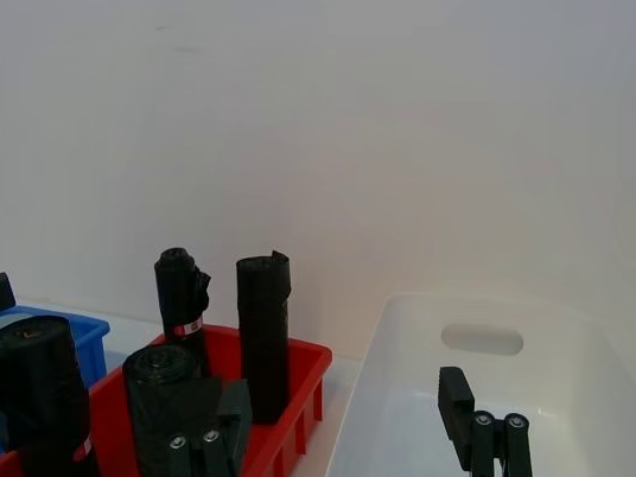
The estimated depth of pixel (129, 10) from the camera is 52.0 cm.
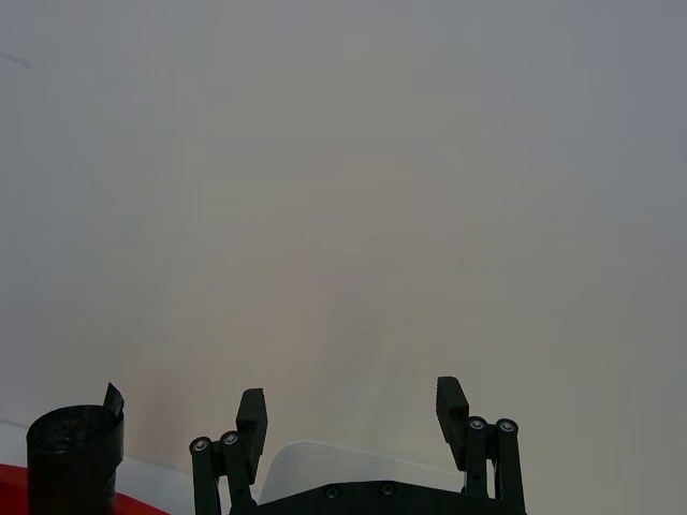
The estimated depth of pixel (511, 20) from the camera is 25.0 cm.
